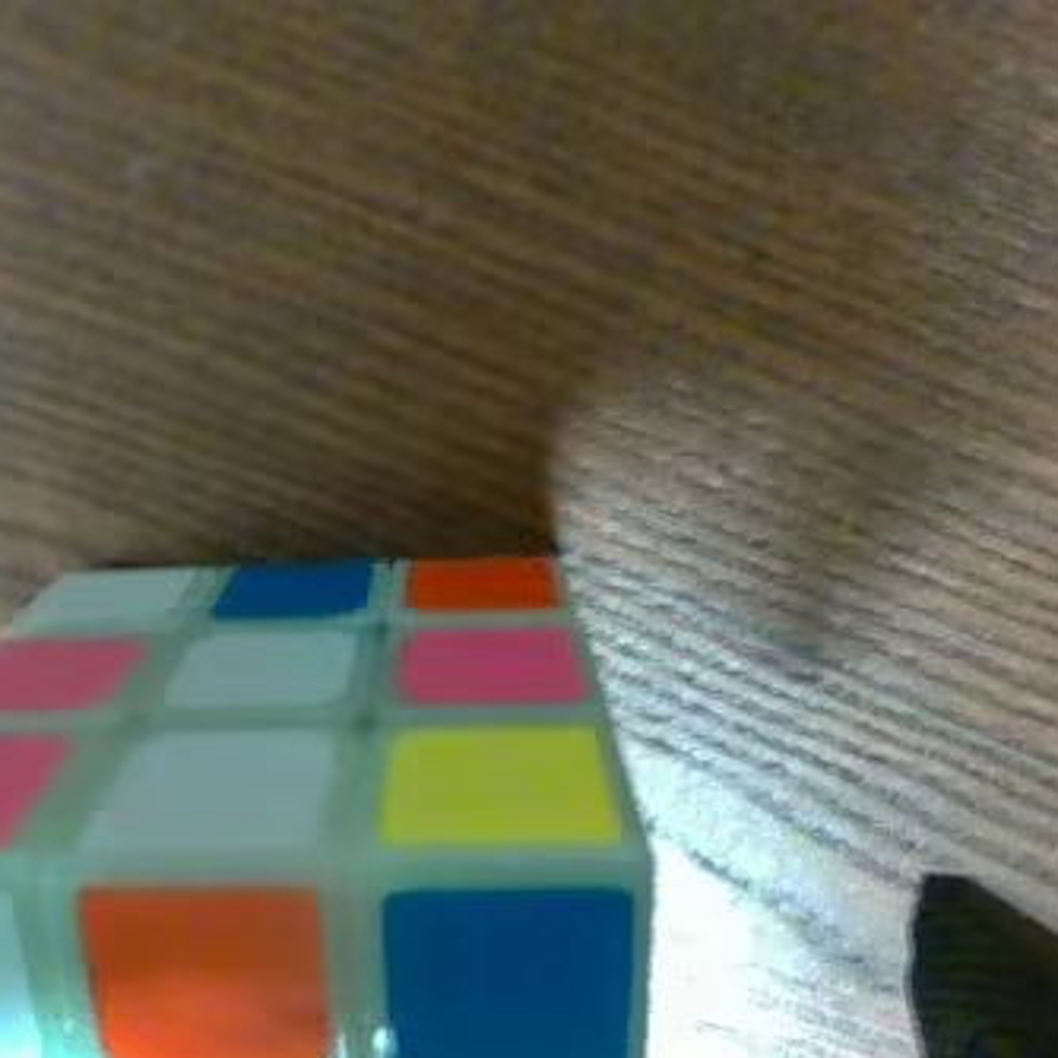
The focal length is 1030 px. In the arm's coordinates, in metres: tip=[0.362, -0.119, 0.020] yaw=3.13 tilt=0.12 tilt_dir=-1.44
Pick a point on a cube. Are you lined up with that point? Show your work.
Cube: pixel (232, 860)
Going straight down, the gripper lands at: (413, 780)
Error right in the image: about -0.010 m
Error up in the image: about 0.026 m (measured in the arm's xy plane; from this camera angle, the point appears below the landing spot)
Image right, in the arm's axes = (cos(yaw), sin(yaw)) = (cos(3.13), sin(3.13)) = (-1.000, 0.012)
Image up, in the arm's axes = (-sin(yaw), cos(yaw)) = (-0.012, -1.000)
Move = error right * image right + error up * image up = -0.010 * (-1.000, 0.012) + 0.026 * (-0.012, -1.000) = (0.010, -0.026) m
Target = tip + move = (0.362, -0.119) + (0.010, -0.026) = (0.372, -0.145) m
Distance to move = sqrt(0.010^2 + (-0.026)^2) = 0.028 m
Lined up (within 0.02 m)? 0.028 >= 0.02, so no
